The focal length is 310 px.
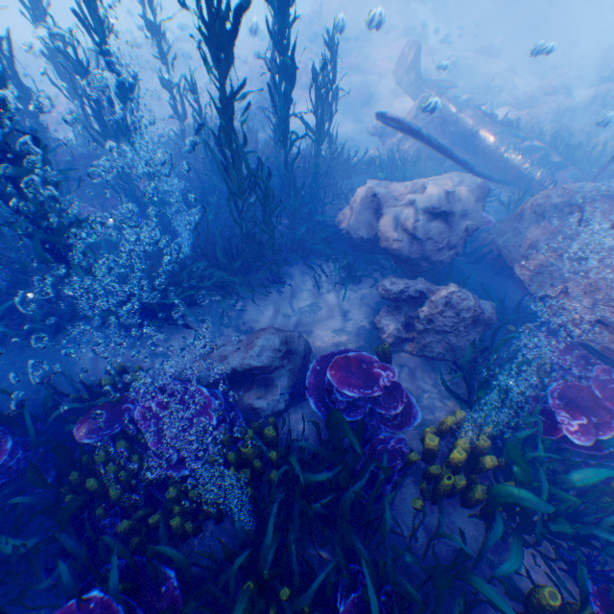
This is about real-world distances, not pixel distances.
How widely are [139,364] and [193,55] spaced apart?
27.6m

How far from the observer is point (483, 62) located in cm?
2103

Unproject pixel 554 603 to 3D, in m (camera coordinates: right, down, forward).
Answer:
(2.36, 2.83, 2.93)

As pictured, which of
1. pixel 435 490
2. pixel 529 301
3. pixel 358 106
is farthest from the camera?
pixel 358 106

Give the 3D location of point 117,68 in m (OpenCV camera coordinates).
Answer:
(-3.61, -4.54, 5.84)

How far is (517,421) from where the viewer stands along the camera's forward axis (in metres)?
4.54

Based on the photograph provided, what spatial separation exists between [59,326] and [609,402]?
983 centimetres

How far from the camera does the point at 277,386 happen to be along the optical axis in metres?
5.47

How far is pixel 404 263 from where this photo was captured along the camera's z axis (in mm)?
7285

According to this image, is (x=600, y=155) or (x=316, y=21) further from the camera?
(x=316, y=21)

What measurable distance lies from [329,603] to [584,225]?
8040mm

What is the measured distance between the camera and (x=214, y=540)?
12.7ft

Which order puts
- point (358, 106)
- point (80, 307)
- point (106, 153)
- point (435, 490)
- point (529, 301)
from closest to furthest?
point (435, 490) < point (80, 307) < point (529, 301) < point (106, 153) < point (358, 106)

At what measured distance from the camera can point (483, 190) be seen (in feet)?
22.9

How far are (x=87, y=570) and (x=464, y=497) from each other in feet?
15.4

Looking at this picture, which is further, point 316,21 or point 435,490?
point 316,21

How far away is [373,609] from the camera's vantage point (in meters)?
2.88

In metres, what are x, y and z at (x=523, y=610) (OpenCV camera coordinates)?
(2.27, 3.19, 3.23)

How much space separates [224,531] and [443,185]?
740 centimetres

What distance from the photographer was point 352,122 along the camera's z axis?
68.2 feet

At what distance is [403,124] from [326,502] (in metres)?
8.49

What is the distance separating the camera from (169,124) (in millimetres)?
16750

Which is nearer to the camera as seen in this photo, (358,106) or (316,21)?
(358,106)
